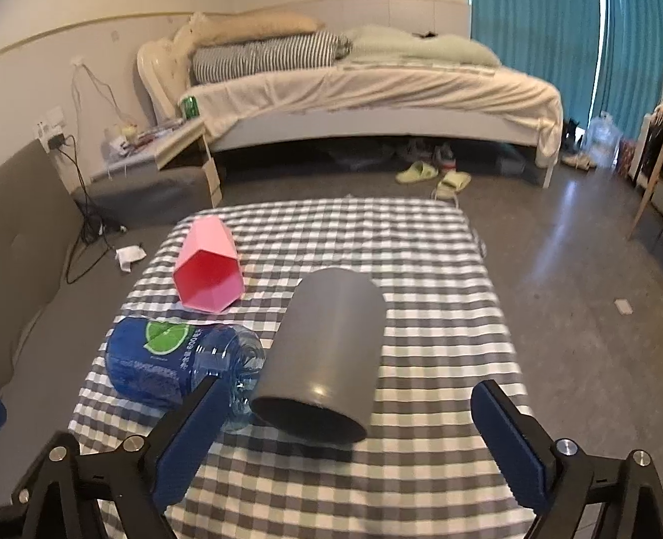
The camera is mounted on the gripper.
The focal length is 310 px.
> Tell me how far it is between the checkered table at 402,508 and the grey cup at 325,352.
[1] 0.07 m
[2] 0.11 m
2
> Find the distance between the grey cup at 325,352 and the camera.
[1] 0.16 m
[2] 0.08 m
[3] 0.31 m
1
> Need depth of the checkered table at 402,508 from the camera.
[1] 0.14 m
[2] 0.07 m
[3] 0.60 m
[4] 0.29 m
1
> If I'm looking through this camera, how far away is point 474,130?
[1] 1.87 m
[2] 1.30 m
2
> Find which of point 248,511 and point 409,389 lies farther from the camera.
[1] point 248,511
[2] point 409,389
2
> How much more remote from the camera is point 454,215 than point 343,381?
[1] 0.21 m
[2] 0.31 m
1
